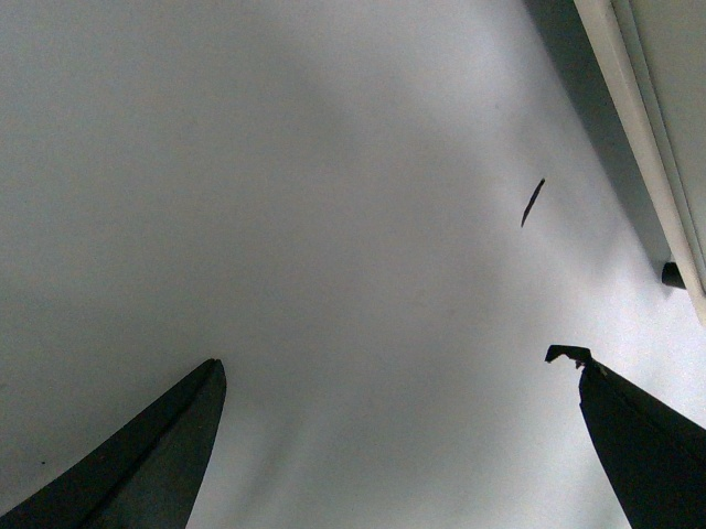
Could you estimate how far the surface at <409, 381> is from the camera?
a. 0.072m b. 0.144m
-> b
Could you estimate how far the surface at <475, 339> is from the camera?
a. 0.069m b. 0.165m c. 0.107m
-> b
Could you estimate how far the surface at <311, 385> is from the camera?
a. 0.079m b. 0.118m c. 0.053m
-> b
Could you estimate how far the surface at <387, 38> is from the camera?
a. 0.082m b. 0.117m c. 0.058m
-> b
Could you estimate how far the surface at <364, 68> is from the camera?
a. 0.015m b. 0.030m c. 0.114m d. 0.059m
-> c
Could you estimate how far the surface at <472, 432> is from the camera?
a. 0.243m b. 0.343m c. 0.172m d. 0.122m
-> c
